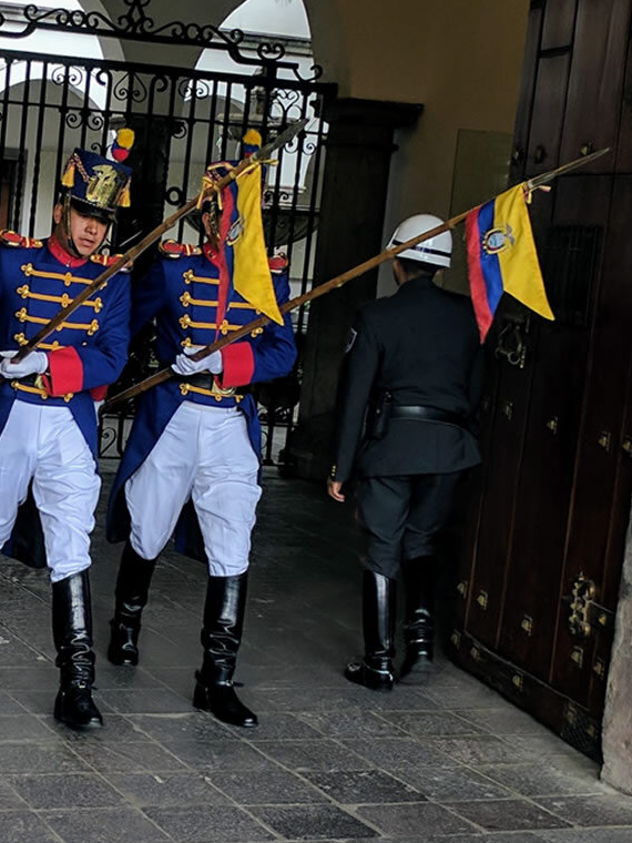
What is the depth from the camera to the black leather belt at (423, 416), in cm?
587.9
